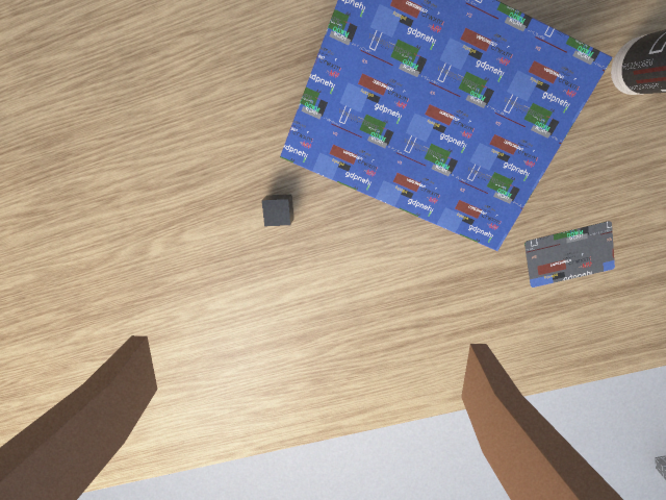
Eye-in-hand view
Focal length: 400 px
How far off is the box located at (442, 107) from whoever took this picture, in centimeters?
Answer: Roughly 30.5 cm from the viewpoint.
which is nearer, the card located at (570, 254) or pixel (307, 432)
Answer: Going with the card located at (570, 254).
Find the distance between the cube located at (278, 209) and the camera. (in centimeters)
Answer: 38.8 cm or so.
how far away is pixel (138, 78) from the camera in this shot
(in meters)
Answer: 0.379 m from the camera.
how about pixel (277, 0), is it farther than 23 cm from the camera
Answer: Yes
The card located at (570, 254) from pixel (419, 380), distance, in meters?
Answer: approx 0.216 m
